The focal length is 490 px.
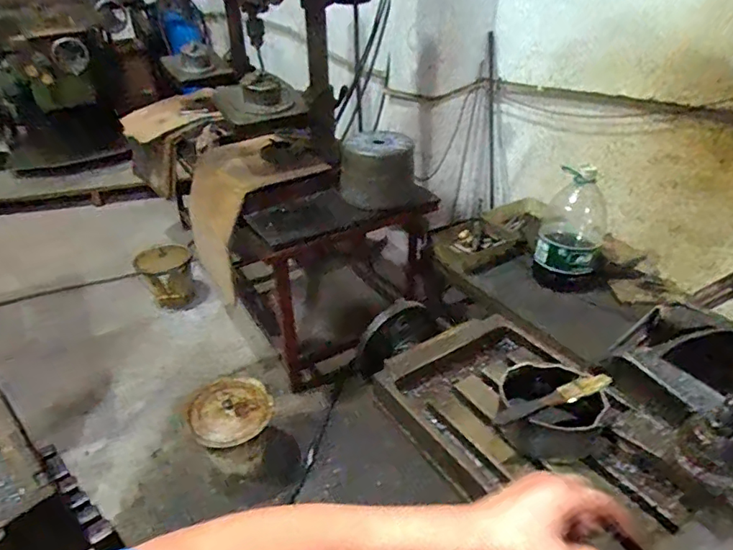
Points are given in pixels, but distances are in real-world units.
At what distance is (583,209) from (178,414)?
146.2 centimetres

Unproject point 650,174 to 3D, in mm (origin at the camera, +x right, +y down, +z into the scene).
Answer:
(929, -330, 1700)

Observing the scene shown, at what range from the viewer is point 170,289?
221.4cm

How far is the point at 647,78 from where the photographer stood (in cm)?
158.4

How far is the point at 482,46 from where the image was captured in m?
2.025

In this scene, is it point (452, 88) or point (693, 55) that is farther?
point (452, 88)

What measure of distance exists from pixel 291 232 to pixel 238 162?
0.694m

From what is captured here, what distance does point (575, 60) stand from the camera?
1.821 metres

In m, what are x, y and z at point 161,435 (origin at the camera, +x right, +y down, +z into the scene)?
(-0.693, 0.543, 1.609)

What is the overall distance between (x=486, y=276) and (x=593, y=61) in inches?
32.20

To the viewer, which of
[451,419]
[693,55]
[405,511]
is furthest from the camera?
[693,55]

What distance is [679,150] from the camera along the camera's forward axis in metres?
1.604

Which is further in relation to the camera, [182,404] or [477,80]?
[477,80]

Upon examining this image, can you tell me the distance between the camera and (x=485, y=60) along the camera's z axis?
2.083 meters

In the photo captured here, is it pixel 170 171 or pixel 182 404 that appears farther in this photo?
pixel 170 171

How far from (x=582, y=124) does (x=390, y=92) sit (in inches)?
36.97

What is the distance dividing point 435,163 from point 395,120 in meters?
0.356

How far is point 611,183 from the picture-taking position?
1.800 meters

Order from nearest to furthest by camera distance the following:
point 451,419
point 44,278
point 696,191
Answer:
point 451,419 < point 696,191 < point 44,278

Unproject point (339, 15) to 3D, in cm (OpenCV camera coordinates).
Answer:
(-9.8, -92.1, 174.2)

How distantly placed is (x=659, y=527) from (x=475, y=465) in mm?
182

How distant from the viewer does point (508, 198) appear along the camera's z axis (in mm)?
2151

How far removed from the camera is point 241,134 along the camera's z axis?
6.170ft
